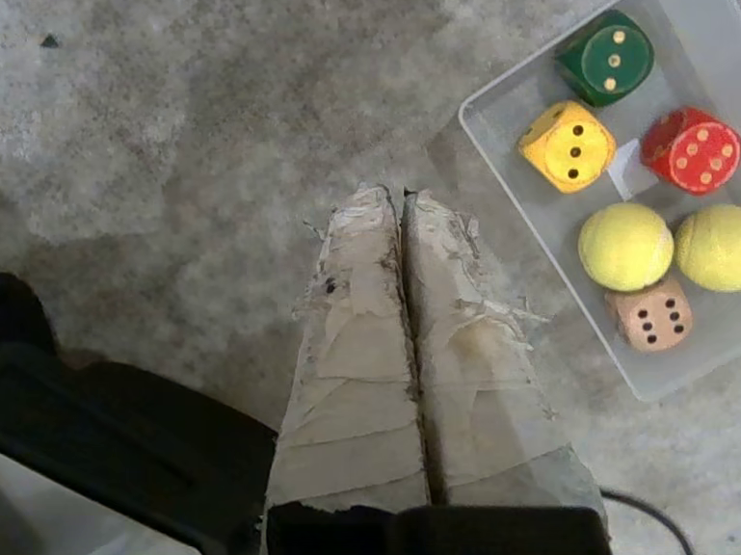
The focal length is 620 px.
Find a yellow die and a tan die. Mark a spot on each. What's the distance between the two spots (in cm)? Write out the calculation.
Yellow die: at (567, 146), depth ≈ 41.9 cm
Tan die: at (650, 314), depth ≈ 45.8 cm
Gap across the image ≈ 14.1 cm
Depth gap = 45.8 - 41.9 = 3.9 cm
Straight-line distance = √(gap across the image² + depth gap²) = √(14.1² + 3.9²) = 14.6 cm
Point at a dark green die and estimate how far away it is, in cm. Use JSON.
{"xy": [604, 58], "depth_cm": 40.2}
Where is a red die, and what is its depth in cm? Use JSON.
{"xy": [692, 150], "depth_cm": 42.3}
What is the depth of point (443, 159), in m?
0.48
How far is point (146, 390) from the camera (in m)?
0.53
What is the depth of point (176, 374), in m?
0.54
